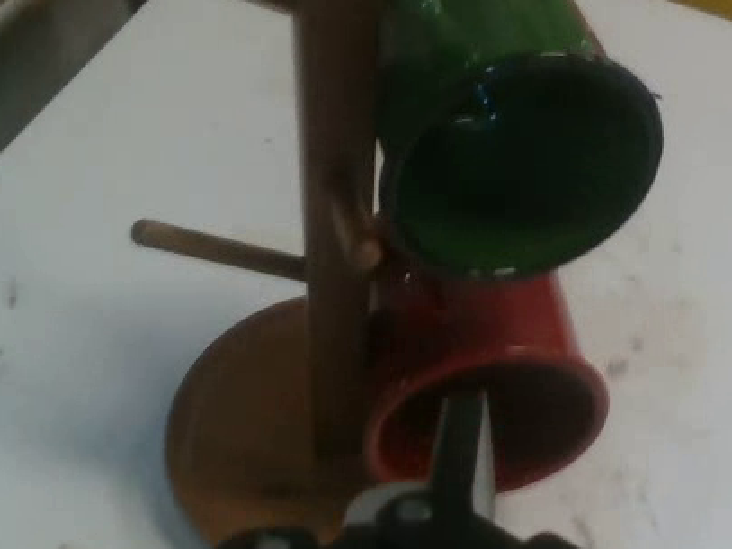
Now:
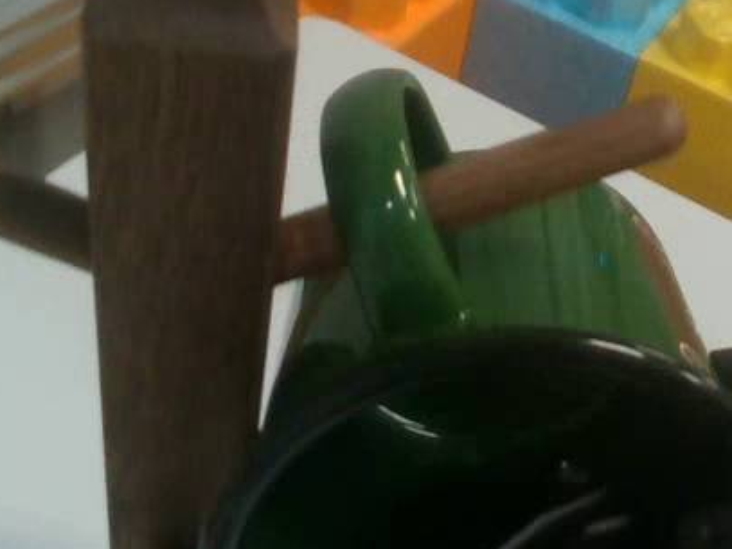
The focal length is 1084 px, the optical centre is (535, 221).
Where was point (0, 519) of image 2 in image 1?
[160, 283]
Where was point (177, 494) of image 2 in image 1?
[344, 146]
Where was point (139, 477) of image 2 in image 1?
[324, 138]
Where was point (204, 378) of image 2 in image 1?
[354, 73]
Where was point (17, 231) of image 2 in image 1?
[261, 6]
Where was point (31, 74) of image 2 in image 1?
out of view
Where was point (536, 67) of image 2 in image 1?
out of view
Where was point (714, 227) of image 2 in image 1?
[637, 4]
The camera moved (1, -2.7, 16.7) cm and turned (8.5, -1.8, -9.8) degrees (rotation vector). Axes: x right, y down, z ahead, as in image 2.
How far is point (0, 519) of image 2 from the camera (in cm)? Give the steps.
Match in image 1: (160, 283)
Lens distortion: too large to triangulate
Depth: about 42.0 cm
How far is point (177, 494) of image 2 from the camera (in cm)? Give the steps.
Match in image 1: (344, 146)
Lens distortion: small
Without the rotation = (344, 146) rotated by (-8.5, 1.8, 9.8) degrees = (381, 278)
Parallax in y = 278 - 494 = -216 px
Pixels from centre = 278 - 221 = 57 px
Depth = (focal length * move down - pixels from centre * move ahead) / parallax = (1084 * (-2.7) - 57 * 16.7) / (-216) = (-2926.8 - 951.9) / (-216) = -3878.7 / (-216) = 18.0 cm
